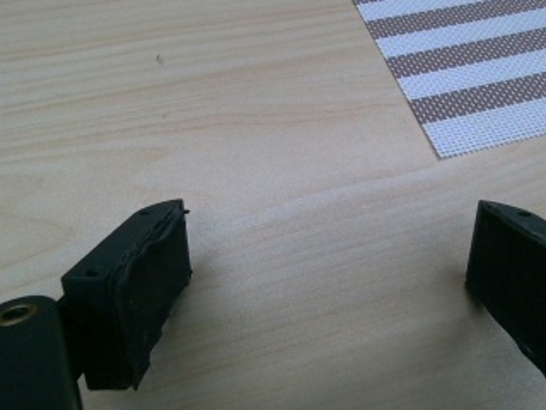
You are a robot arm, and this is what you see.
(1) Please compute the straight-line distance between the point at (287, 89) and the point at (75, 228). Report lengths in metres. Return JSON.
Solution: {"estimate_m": 0.084}
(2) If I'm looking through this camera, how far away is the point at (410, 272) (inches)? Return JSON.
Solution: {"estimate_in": 4.0}
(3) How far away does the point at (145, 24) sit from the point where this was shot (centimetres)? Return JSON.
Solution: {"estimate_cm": 15.8}
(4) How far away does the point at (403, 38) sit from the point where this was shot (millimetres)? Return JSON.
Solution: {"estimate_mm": 147}
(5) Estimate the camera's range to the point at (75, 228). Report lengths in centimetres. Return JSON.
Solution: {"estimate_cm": 11.4}
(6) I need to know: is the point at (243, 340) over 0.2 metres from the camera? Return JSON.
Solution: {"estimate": false}
